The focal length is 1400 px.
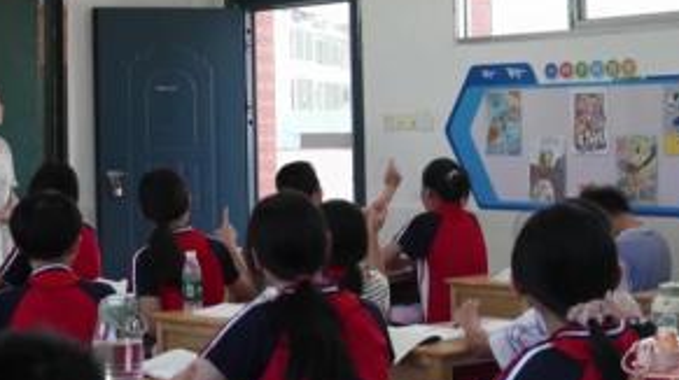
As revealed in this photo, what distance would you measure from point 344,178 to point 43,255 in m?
3.92

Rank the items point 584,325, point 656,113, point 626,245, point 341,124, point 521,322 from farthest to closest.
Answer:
point 341,124 > point 656,113 > point 626,245 > point 521,322 > point 584,325

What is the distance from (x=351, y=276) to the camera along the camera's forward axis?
140 inches

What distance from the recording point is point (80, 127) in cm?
695

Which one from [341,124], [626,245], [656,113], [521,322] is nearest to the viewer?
[521,322]

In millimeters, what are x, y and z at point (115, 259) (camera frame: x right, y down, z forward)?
(-1120, 353, 6987)

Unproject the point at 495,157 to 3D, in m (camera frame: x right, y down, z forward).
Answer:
(0.68, -0.15, 6.28)

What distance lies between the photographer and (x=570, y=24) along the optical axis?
6063mm

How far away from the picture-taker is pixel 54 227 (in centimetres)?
323

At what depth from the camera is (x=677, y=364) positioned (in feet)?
7.39

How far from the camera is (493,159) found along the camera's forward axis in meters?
6.29

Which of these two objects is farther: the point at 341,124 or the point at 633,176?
the point at 341,124

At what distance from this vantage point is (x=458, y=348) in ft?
11.3

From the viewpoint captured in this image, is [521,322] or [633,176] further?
[633,176]

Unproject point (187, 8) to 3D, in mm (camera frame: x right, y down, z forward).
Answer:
(-790, -952, 7285)

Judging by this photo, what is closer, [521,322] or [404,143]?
[521,322]

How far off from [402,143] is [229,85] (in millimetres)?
1131

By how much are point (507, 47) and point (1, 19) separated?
235 cm

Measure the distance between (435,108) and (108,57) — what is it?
1.67 metres

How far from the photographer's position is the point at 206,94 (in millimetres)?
7230

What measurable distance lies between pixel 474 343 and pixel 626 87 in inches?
107

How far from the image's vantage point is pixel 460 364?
11.7ft

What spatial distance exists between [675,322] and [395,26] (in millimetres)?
3161
